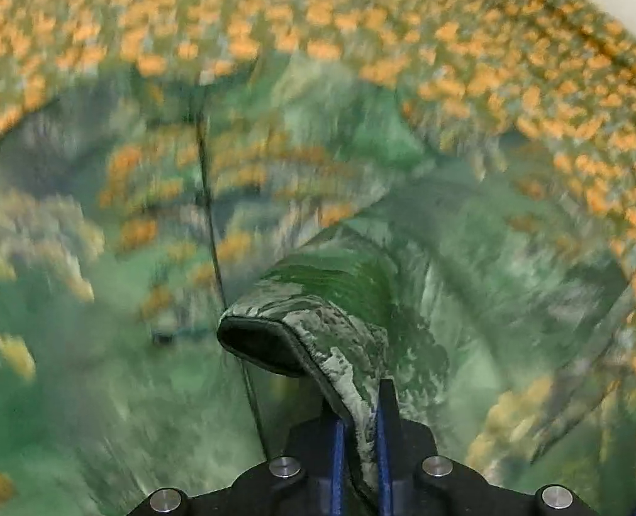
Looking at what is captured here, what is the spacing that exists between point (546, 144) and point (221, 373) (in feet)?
1.67

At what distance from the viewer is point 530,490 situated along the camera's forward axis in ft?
0.49

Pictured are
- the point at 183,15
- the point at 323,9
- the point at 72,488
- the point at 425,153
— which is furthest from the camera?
the point at 323,9

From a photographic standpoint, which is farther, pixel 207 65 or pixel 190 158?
pixel 207 65

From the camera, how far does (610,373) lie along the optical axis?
20.8 centimetres

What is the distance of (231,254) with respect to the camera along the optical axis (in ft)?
0.74

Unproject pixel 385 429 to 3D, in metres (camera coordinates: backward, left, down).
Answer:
(-0.086, -0.016, 0.041)

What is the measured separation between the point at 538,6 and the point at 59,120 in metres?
1.27

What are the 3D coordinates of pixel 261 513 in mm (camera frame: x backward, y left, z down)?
(-61, 12, 47)

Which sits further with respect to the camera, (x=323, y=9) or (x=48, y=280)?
(x=323, y=9)

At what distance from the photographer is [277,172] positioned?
0.27 m

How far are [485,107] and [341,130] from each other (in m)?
0.29

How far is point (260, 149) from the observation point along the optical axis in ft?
0.93

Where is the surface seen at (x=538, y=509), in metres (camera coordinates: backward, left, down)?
(-0.054, -0.041, 0.048)

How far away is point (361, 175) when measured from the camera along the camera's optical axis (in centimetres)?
27.9

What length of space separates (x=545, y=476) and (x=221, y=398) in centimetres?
17.4

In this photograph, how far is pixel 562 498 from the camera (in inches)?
2.13

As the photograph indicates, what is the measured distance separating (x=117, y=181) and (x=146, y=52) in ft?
0.87

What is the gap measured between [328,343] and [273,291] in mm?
25

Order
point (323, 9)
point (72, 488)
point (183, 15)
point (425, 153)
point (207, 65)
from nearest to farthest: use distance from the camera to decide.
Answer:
1. point (72, 488)
2. point (425, 153)
3. point (207, 65)
4. point (183, 15)
5. point (323, 9)

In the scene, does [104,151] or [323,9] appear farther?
[323,9]

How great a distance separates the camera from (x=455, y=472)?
6.7 centimetres

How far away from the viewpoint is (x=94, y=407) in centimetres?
15.3
